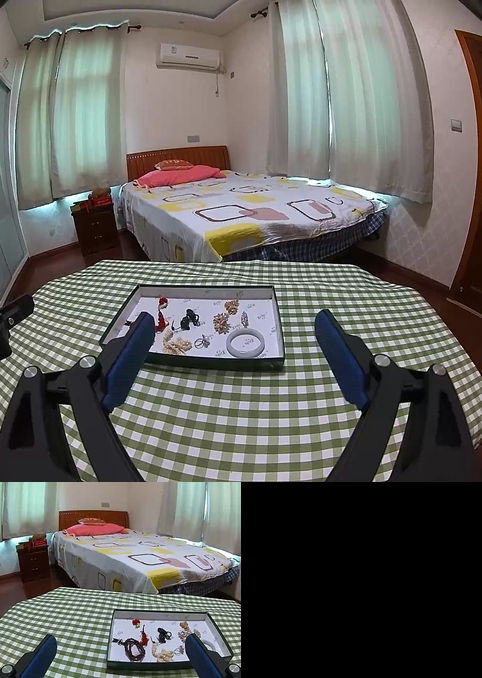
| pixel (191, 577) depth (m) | 0.89 |
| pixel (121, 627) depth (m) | 0.45 |
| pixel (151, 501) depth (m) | 2.39 |
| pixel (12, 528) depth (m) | 1.75 |
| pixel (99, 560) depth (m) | 1.03 |
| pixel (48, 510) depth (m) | 2.01 |
